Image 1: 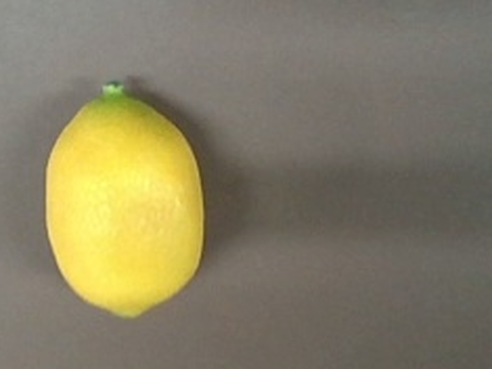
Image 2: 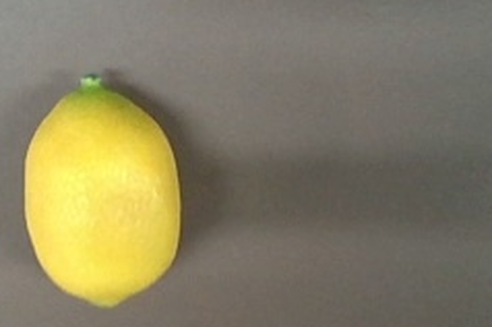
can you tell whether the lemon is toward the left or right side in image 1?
left
